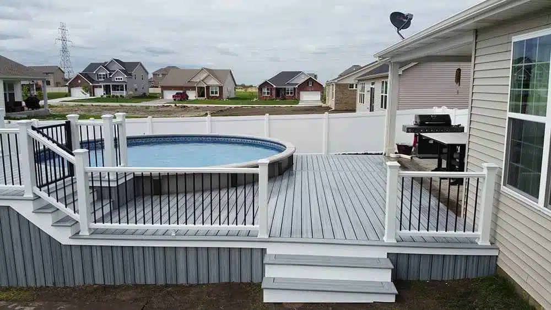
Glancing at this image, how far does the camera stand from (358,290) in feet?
12.5

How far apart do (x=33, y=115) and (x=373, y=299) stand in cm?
2565

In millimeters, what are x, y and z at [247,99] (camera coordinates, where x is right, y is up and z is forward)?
(-3981, 7883, 55500)

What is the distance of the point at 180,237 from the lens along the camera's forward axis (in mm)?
4258

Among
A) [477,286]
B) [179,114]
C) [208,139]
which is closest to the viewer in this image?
[477,286]

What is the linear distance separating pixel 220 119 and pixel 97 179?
600 cm

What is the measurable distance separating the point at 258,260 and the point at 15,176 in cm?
375

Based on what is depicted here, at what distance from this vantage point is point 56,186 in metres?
4.51

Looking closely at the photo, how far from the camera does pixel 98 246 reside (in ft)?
14.4

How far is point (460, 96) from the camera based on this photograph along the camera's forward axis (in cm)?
1574

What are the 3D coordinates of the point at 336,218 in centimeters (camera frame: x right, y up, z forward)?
(76, -79, 481)

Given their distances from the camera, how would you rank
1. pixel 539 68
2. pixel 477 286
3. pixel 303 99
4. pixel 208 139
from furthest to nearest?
1. pixel 303 99
2. pixel 208 139
3. pixel 477 286
4. pixel 539 68

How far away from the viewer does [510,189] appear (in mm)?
3867

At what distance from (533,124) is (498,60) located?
972 millimetres

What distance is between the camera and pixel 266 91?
5616 cm

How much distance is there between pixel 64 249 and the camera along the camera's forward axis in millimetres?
4445

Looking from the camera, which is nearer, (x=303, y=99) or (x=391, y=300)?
(x=391, y=300)

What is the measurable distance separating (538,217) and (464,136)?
151 inches

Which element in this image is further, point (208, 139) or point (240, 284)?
point (208, 139)

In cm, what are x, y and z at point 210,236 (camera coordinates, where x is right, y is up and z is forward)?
(-72, -90, 426)

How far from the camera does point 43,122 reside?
38.6 feet

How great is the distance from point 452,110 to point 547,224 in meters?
8.98

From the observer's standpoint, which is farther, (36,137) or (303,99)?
(303,99)
